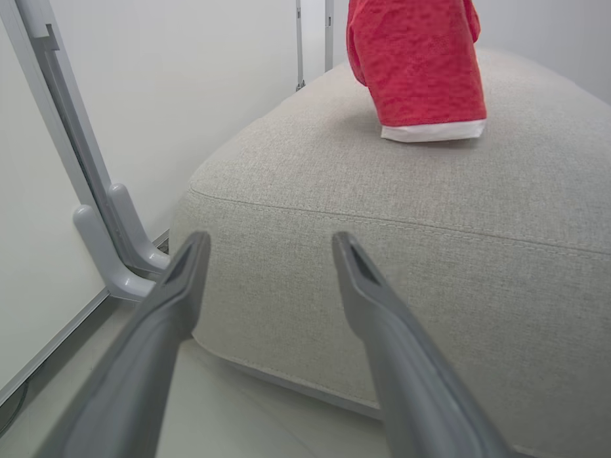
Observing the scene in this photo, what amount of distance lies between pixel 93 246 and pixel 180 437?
339 mm

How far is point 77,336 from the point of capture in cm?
57.2

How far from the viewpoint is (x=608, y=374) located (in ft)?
0.792

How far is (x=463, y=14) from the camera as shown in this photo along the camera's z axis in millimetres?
274

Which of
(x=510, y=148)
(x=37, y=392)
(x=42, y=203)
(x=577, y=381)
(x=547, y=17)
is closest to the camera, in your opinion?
(x=577, y=381)

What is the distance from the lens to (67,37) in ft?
1.413

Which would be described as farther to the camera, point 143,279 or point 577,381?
point 143,279

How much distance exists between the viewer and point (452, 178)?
0.917 ft

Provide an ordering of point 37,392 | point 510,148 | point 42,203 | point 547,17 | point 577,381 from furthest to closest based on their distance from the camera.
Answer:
point 547,17, point 37,392, point 42,203, point 510,148, point 577,381

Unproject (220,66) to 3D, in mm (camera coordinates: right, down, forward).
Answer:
(-228, -442, 834)

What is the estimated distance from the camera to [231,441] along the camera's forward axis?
437mm

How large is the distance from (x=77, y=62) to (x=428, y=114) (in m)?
0.515

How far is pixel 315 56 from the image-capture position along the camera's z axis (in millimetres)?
1397

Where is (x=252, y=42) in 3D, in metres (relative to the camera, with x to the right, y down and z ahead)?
(-0.167, -0.595, 0.980)

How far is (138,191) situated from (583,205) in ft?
2.186

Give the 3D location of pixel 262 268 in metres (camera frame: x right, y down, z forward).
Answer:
(-0.041, 0.038, 0.305)

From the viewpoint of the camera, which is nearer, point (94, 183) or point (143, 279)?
point (94, 183)

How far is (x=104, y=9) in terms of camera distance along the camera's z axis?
479mm

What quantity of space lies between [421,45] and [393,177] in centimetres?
12.4

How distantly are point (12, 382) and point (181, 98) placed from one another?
0.610 metres

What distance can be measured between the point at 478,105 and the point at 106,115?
1.824 feet

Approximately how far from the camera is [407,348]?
2.59 inches

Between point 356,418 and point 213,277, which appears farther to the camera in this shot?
point 356,418
